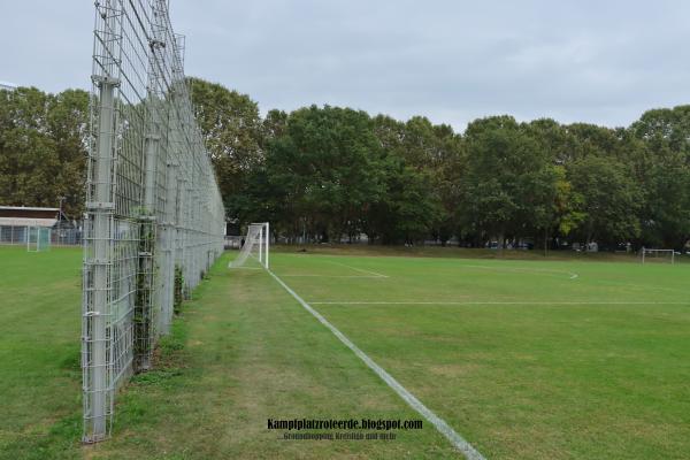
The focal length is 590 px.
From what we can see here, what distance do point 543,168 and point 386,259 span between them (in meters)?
22.9

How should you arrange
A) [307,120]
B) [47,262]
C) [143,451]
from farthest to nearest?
[307,120] → [47,262] → [143,451]

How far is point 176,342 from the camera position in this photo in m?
7.89

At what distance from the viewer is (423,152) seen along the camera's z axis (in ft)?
220

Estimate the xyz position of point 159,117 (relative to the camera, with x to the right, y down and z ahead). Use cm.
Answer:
(-218, -132, 696)

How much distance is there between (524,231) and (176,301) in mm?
61054

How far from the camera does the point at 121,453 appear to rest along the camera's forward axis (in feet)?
13.1

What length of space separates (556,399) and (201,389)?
3.35 m

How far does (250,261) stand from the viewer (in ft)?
105

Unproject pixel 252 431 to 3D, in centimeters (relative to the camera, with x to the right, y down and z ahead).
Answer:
(-70, 152, 446)

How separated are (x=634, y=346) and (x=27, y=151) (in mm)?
59408

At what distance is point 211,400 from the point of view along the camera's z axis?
5258 millimetres

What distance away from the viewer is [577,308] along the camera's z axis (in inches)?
526

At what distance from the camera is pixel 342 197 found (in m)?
56.1

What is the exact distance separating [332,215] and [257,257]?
24.2 metres

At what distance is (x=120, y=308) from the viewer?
5.14 metres

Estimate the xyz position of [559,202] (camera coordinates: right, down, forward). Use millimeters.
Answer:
(22090, -2783, 60969)

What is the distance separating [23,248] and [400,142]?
40142 millimetres

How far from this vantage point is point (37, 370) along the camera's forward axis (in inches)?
243

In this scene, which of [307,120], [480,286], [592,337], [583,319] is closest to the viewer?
[592,337]

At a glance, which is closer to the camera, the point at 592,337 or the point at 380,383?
the point at 380,383

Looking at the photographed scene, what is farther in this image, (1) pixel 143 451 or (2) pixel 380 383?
(2) pixel 380 383

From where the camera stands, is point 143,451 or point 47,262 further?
point 47,262
